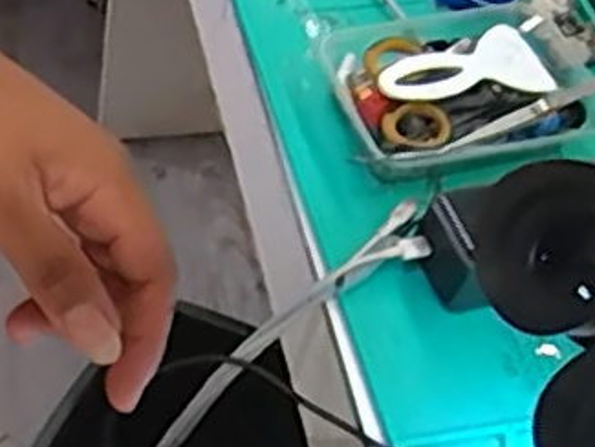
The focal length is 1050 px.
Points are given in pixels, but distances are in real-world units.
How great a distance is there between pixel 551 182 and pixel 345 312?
12.25 inches

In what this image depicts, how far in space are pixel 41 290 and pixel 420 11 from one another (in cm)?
47.0

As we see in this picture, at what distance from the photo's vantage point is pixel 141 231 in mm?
376

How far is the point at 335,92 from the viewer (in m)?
0.701

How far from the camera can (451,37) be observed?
28.54 inches

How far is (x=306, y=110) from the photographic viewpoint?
2.299ft

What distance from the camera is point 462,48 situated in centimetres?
70.0

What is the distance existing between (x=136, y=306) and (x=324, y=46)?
364 mm

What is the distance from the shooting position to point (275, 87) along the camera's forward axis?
2.297 ft

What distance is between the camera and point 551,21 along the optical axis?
2.524 ft

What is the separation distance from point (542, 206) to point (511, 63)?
0.403m

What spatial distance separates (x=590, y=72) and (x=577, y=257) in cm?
44.3

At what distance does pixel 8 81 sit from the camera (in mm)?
368

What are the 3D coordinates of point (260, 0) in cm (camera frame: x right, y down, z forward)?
(-2.6, -15.9, 74.7)

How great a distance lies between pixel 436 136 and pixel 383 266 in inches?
3.70

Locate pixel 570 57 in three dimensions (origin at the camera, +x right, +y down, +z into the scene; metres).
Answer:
(0.181, -0.114, 0.748)

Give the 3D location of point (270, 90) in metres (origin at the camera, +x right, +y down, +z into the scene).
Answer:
(-0.019, -0.088, 0.702)

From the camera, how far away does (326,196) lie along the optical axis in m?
0.671
